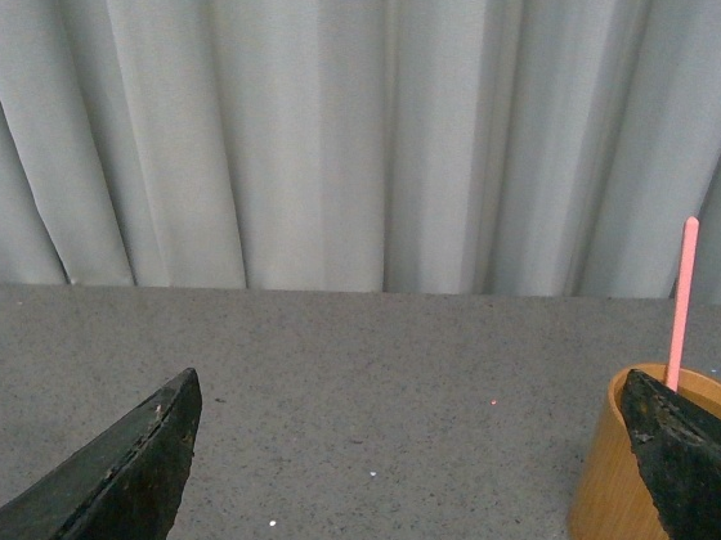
viewer distance to pixel (x=188, y=469):
94 millimetres
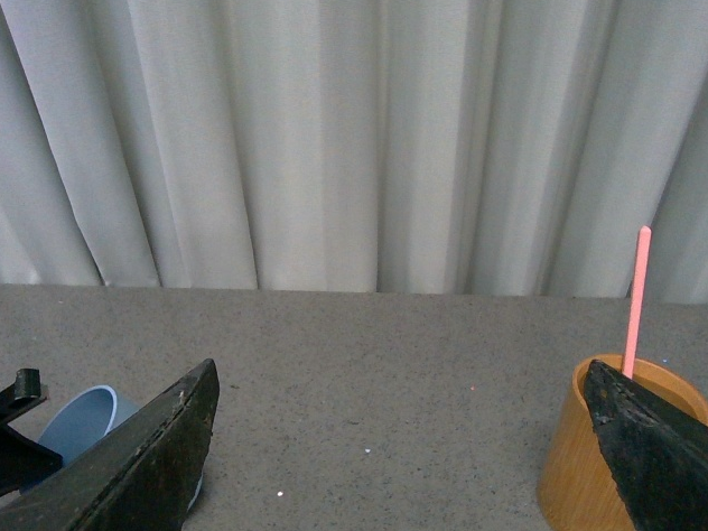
viewer distance to pixel (x=537, y=350):
524 millimetres
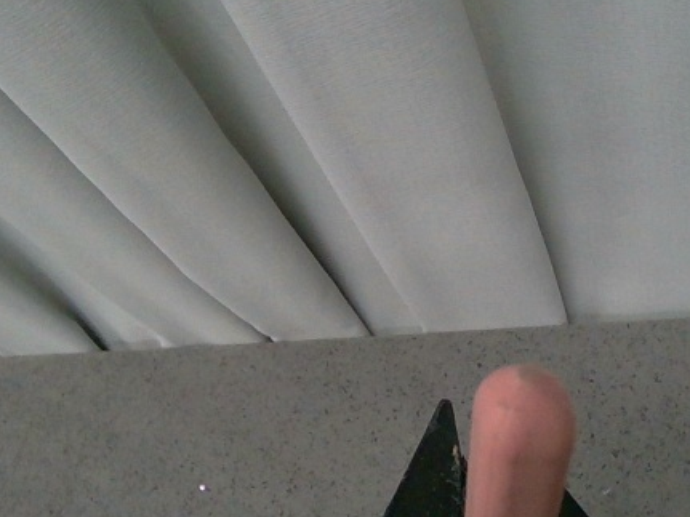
viewer distance to pixel (x=449, y=266):
365 millimetres
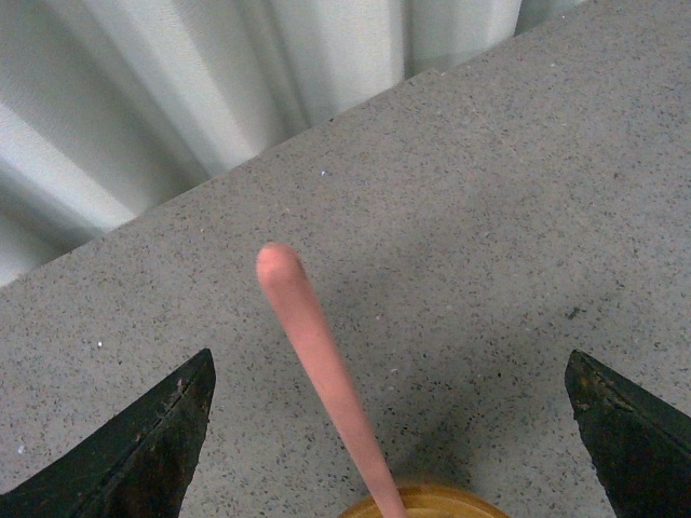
viewer distance to pixel (x=495, y=326):
269 millimetres
